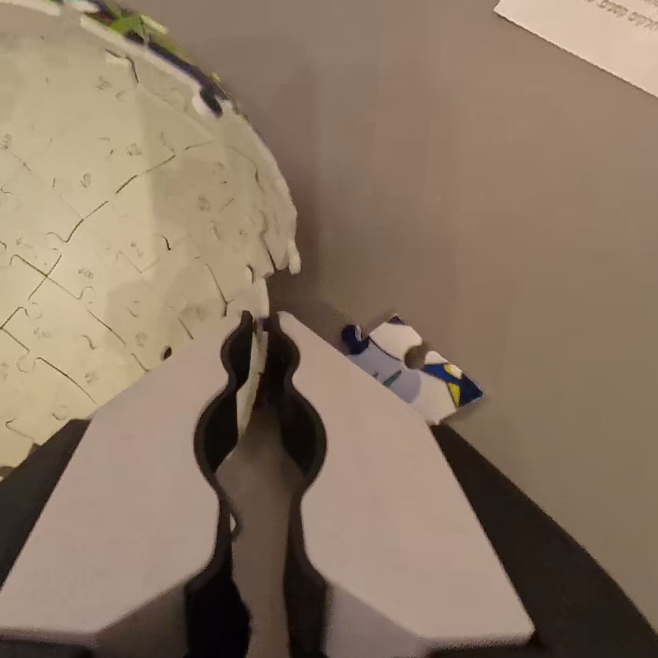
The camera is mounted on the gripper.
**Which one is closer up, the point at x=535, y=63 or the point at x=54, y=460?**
point at x=54, y=460

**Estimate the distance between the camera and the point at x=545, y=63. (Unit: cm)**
12.9

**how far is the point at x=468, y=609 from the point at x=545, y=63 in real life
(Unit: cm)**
11.1

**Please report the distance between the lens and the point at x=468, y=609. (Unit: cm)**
6.7

